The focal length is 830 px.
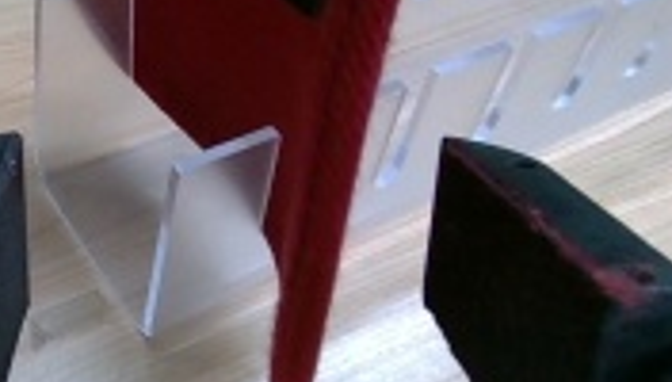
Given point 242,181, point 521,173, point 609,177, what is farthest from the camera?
point 609,177

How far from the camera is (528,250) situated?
87 millimetres

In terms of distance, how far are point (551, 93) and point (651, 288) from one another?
201mm

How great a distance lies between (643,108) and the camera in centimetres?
34.1

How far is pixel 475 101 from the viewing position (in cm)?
23.9

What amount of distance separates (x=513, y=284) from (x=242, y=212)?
0.374ft

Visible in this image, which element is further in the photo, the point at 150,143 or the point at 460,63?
the point at 150,143

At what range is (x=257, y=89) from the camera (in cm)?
19.4

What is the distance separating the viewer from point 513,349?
9.1 centimetres

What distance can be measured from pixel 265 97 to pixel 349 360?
7.8 cm

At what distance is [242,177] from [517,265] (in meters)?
0.104

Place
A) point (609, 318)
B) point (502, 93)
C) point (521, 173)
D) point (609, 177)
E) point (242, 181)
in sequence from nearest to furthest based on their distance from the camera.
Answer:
point (609, 318), point (521, 173), point (242, 181), point (502, 93), point (609, 177)

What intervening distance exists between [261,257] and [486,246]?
13.2 centimetres

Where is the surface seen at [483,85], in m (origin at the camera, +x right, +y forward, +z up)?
(0.038, 0.235, 0.029)

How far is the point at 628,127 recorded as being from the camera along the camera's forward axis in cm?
33.2

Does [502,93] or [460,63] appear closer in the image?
[460,63]

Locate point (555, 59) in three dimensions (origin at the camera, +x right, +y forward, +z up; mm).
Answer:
(61, 253, 38)

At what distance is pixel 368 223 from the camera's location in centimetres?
24.9

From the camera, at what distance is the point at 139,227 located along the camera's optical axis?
236 mm

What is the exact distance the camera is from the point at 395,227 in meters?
0.263

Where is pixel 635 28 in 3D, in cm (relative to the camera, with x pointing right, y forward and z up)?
(9.0, 27.9, 5.1)

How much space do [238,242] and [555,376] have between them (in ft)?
0.430
